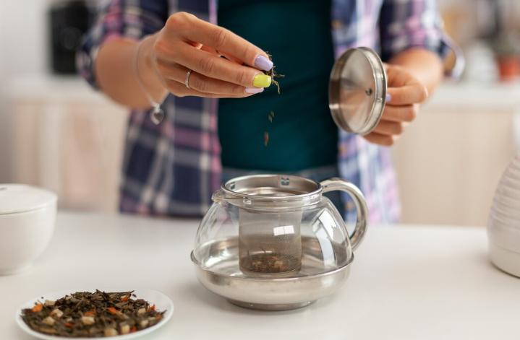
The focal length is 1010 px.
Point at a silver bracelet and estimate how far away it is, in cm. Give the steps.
Location: (155, 105)
Edge pixels: (137, 44), (158, 123)
Span in pixels = √((158 - 137)² + (123 - 44)²) = 82 px
Physical span ≈ 9.5 cm
Depth = focal length · physical span / span in pixels = 1010 · 9.5 / 82 = 117.0 cm
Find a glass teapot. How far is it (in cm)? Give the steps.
Location: (276, 241)
Edge pixels: (192, 258), (366, 222)
Span in pixels = √((366 - 192)² + (258 - 222)²) = 178 px
Physical span ≈ 17.0 cm
Depth = focal length · physical span / span in pixels = 1010 · 17.0 / 178 = 96.5 cm
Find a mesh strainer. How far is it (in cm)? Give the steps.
Location: (270, 221)
Edge pixels: (267, 276), (273, 175)
Span in pixels = √((273 - 267)² + (276 - 175)²) = 101 px
Physical span ≈ 9.7 cm
Depth = focal length · physical span / span in pixels = 1010 · 9.7 / 101 = 97.0 cm
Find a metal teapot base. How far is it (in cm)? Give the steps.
Location: (275, 287)
Edge pixels: (197, 276), (345, 280)
Span in pixels = √((345 - 197)² + (280 - 276)²) = 148 px
Physical span ≈ 13.7 cm
Depth = focal length · physical span / span in pixels = 1010 · 13.7 / 148 = 93.5 cm
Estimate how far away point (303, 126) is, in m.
1.328
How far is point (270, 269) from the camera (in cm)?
95.6
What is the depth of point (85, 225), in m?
1.218
